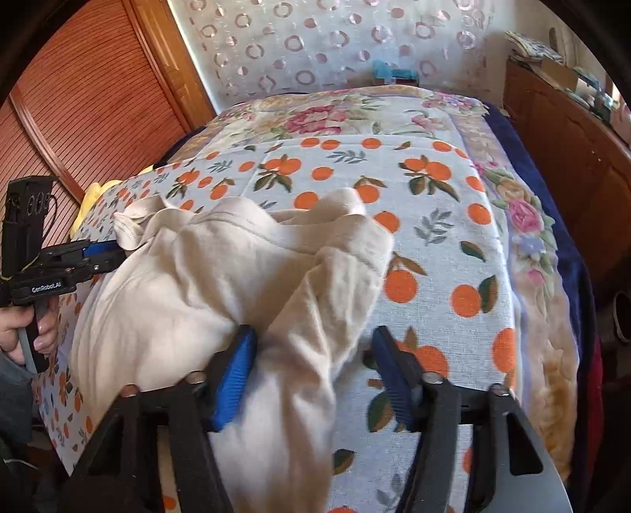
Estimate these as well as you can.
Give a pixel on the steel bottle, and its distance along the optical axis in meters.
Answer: I can't find the steel bottle in this picture.
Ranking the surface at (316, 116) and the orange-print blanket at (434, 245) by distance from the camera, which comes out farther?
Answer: the surface at (316, 116)
